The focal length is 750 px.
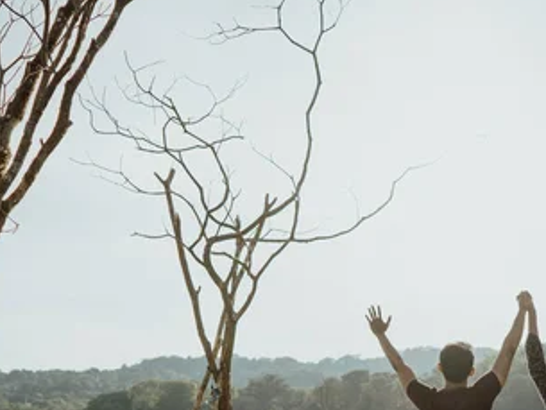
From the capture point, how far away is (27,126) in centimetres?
473

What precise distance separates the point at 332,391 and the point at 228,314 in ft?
240

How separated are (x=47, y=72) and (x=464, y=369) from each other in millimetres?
3384

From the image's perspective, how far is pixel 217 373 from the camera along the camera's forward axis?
29.4ft

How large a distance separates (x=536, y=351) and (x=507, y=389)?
7217cm

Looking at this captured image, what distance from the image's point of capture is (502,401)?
73776mm

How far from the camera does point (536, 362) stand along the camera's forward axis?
16.5 feet

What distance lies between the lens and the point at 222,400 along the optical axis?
8653mm

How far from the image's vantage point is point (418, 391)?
17.2 feet

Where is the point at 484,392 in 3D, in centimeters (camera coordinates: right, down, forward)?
(145, 129, 505)

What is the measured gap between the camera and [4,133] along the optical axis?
4.63 meters

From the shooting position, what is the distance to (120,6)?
5069 mm

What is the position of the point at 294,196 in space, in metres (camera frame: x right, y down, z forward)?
(0.27, -0.11, 9.15)

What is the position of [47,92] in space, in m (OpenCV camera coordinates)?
(-1.40, -0.70, 4.75)

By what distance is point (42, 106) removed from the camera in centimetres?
474
